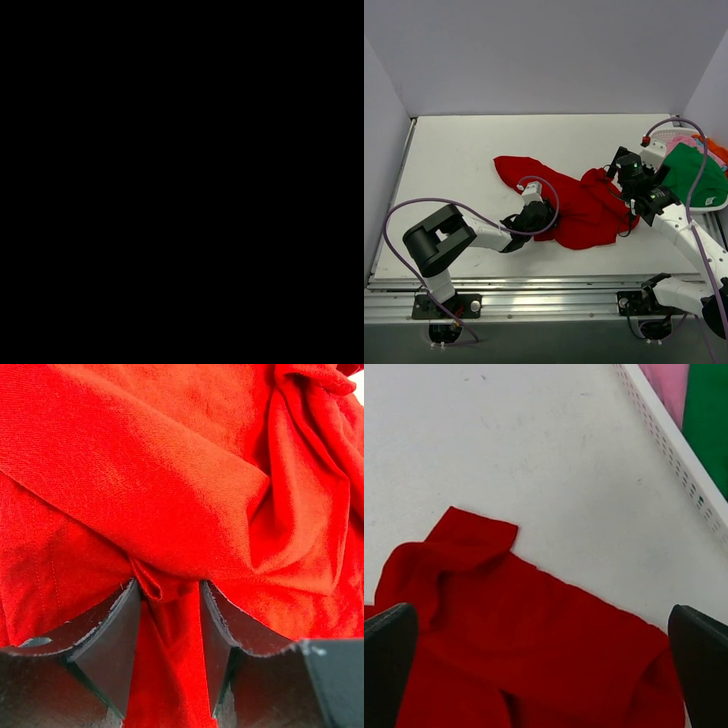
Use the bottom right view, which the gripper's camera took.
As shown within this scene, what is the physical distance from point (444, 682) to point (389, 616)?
0.217 metres

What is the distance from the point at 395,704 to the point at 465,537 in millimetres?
244

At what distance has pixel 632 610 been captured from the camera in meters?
0.337

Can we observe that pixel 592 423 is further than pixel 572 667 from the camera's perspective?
Yes

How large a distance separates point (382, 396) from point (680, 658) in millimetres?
407

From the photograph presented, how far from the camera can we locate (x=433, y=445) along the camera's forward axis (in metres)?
0.404

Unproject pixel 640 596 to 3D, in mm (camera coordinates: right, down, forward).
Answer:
(76, 41, 340)

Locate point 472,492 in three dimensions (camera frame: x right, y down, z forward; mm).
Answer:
(-67, -49, 385)

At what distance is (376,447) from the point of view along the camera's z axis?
0.412 meters

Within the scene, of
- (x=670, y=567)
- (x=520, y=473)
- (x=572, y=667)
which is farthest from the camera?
(x=520, y=473)

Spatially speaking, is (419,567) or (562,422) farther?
(562,422)

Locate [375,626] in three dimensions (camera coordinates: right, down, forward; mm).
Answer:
(-49, 23, 118)

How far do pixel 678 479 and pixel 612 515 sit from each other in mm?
65

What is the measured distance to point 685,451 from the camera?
28.5cm

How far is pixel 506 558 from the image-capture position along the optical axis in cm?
35.4

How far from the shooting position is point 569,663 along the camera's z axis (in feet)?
1.014

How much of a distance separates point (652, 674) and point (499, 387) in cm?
29.7

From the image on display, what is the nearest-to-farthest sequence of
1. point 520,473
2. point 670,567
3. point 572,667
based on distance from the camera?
point 572,667 → point 670,567 → point 520,473

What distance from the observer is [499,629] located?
32.9cm

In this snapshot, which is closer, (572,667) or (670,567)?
(572,667)

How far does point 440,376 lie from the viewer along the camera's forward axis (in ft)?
1.396

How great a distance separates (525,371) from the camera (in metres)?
0.413

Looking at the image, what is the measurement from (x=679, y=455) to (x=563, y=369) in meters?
0.177
